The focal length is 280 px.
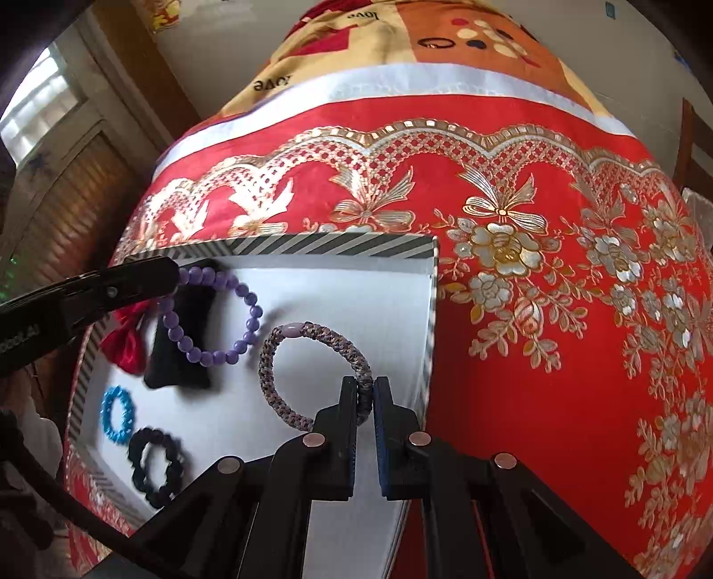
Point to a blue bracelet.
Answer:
(116,414)

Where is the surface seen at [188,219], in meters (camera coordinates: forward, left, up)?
(0.260, 0.197, 0.112)

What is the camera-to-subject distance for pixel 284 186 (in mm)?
228

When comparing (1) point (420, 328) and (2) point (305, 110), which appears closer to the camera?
(1) point (420, 328)

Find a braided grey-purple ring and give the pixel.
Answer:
[265,363]

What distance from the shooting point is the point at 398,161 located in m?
0.205

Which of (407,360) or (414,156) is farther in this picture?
(414,156)

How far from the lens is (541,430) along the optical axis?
0.116m

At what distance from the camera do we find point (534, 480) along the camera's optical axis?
0.184ft

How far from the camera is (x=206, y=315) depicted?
19.1 centimetres

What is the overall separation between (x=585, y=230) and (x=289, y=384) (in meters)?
0.251

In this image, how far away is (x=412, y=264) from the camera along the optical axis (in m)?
0.163

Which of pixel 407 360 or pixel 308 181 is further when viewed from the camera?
pixel 308 181

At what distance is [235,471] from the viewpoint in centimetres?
6.3

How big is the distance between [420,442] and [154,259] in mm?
139

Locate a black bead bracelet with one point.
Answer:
(156,467)

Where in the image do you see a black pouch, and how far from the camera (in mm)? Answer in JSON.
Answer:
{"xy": [178, 369], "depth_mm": 158}

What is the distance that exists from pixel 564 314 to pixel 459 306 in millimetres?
72

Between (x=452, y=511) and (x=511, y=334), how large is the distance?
0.397 ft

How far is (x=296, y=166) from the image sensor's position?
224mm

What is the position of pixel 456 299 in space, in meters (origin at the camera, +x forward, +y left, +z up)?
(0.162, -0.060, 0.010)

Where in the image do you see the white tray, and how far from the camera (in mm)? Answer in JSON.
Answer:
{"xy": [334, 244], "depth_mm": 163}
